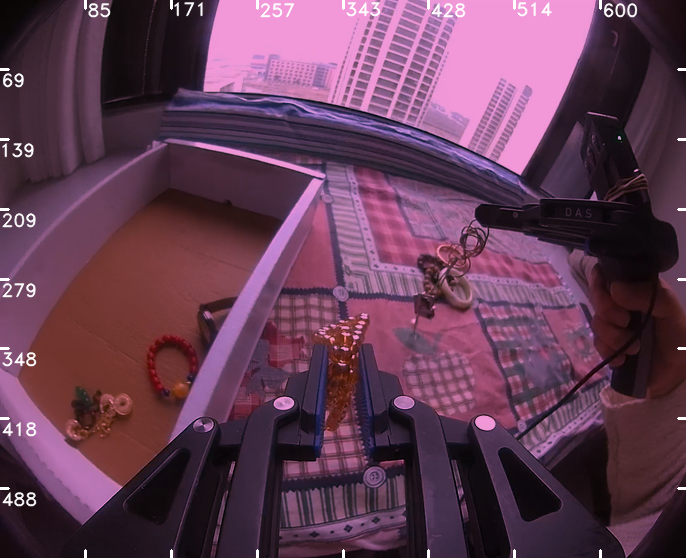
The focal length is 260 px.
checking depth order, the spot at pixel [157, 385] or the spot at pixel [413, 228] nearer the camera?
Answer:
The spot at pixel [157, 385]
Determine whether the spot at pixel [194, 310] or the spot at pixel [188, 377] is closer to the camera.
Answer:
The spot at pixel [188, 377]
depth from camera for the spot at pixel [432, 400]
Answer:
30 centimeters
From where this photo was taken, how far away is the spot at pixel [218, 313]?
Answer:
29 centimeters
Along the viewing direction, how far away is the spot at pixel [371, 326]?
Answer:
35 centimeters
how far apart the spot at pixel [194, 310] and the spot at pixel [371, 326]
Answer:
23 centimeters
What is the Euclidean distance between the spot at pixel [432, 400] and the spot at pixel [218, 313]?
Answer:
29 centimeters
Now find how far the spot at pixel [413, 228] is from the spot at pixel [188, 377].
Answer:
50 centimeters
